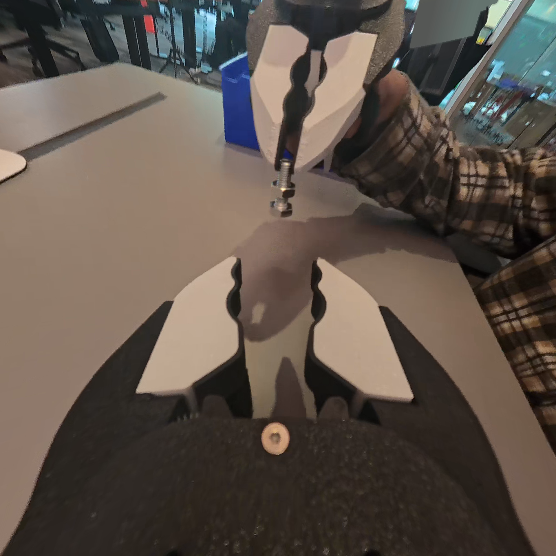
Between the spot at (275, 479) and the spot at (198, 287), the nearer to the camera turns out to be the spot at (275, 479).
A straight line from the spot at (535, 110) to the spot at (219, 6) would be 152.5 inches long.
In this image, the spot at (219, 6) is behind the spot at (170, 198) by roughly 108.4 inches.
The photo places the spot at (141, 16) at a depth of 90.4 inches.
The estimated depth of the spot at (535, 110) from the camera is 90.4 inches.
